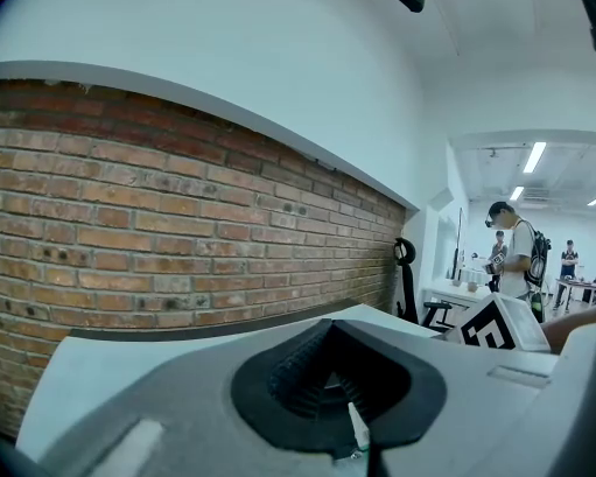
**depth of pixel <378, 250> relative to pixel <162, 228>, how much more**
644 mm.

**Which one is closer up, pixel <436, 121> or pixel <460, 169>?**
Pixel <436, 121>.

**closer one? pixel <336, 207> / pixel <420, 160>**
Pixel <336, 207>.

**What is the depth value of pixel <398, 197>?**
1002 mm.

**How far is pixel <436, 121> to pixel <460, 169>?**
2834 mm.

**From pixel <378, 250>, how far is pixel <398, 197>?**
375 mm.

